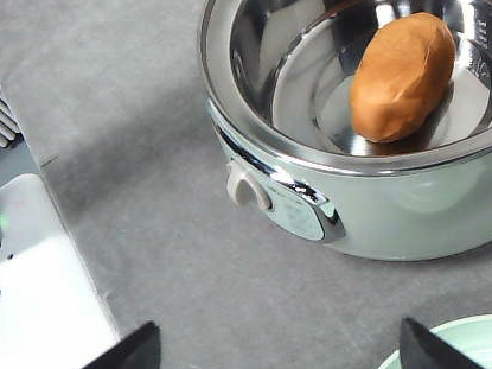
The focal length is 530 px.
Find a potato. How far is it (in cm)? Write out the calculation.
Pixel: (401, 81)
Edges: (375, 141), (429, 14)
Apparent size = √((429 − 375)² + (141 − 14)²) = 138 px
Actual size ≈ 8.6 cm
Depth = focal length × actual size ÷ apparent size = 530 × 8.6 ÷ 138 = 33.0 cm
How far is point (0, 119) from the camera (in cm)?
154.8
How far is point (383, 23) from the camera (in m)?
0.42
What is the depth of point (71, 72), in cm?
56.6
